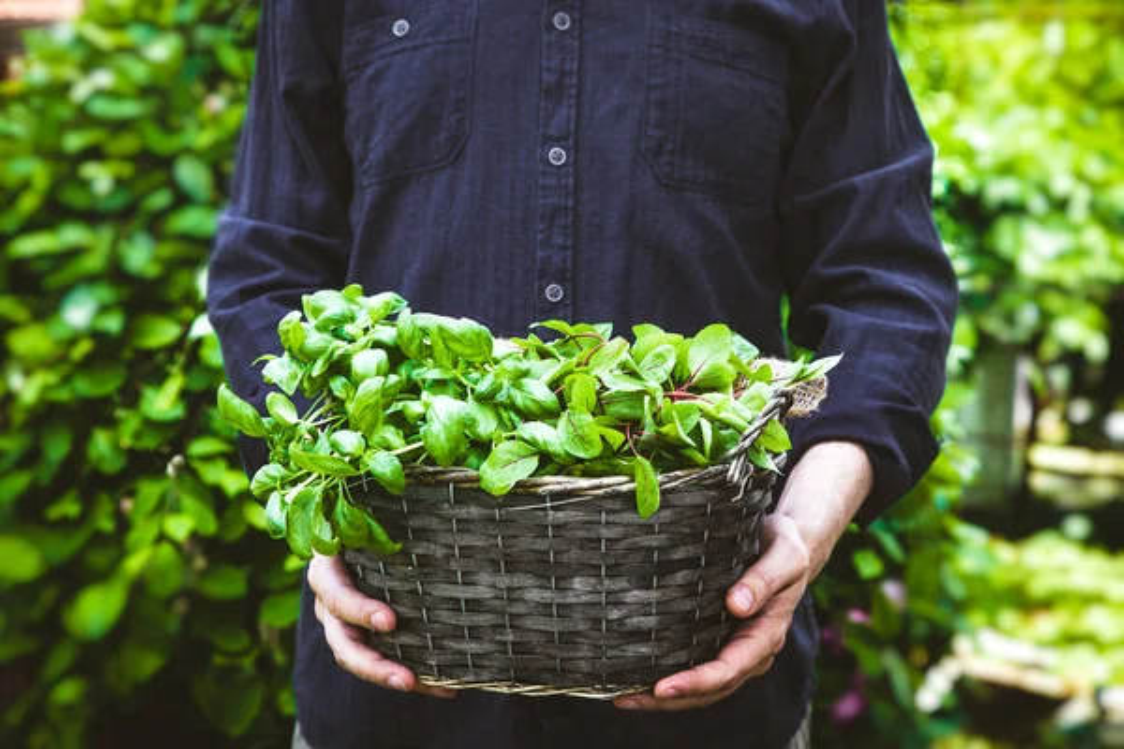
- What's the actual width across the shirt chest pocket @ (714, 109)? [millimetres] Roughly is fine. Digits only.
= 109
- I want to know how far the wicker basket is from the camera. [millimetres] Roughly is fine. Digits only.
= 1061
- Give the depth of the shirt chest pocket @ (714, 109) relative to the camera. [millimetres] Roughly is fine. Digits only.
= 1304
